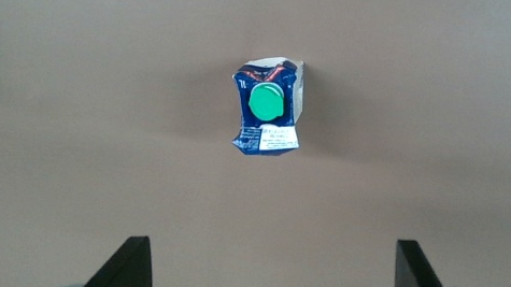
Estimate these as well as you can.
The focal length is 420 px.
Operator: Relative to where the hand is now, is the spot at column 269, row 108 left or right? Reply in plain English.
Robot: Left.
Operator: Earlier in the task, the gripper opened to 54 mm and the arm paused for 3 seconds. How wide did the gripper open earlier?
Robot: 54 mm
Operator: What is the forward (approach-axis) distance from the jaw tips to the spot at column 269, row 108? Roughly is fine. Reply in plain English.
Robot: 21 centimeters along the approach axis.
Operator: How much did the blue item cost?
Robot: Can't tell from the photo.
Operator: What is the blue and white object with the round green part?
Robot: It looks like a drink carton with a green cap.
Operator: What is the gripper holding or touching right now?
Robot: Nothing, its jaws look empty.
